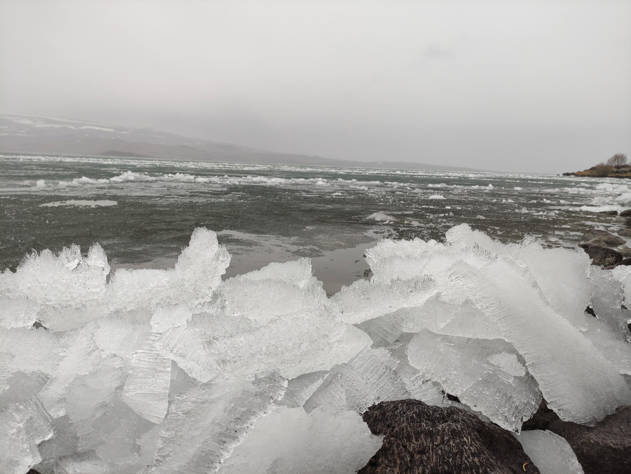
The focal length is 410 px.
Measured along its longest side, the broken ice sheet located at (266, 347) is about 0.48 m.
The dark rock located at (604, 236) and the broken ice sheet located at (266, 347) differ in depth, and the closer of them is the broken ice sheet.
